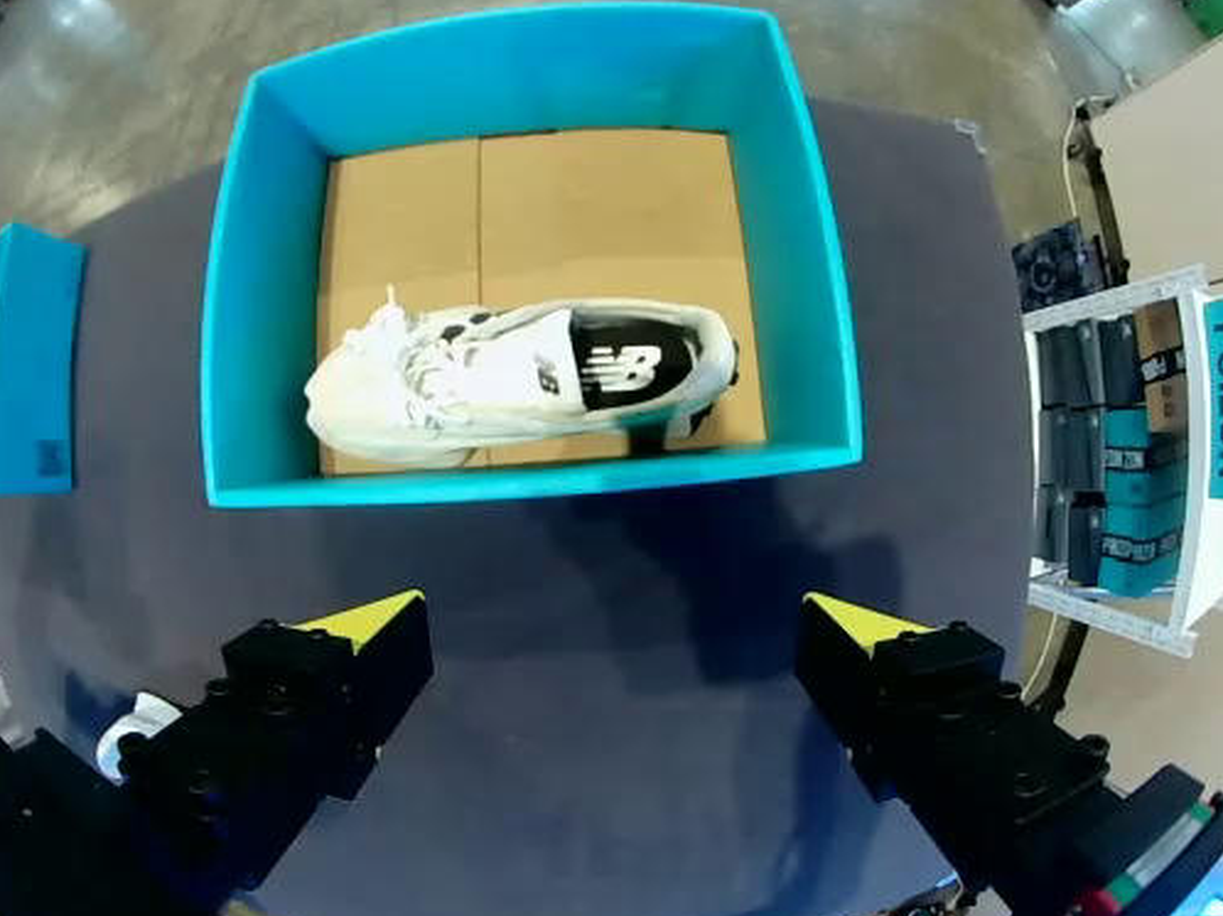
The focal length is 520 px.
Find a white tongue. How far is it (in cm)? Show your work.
Position in the image: (524, 369)
Edges: (513, 329), (524, 409)
Size in the image = sqrt((524 - 513)**2 + (409 - 329)**2) = 81 px
Actual size ~ 4.4 cm
Distance = focal length * actual size / size in the image = 520 * 4.4 / 81 = 28.2 cm
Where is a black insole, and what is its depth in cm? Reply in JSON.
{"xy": [634, 362], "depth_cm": 33.5}
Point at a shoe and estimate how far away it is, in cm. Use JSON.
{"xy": [426, 389], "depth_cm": 28.7}
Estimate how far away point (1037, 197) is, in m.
1.299
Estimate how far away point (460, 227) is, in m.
0.382
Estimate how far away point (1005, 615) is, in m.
0.400
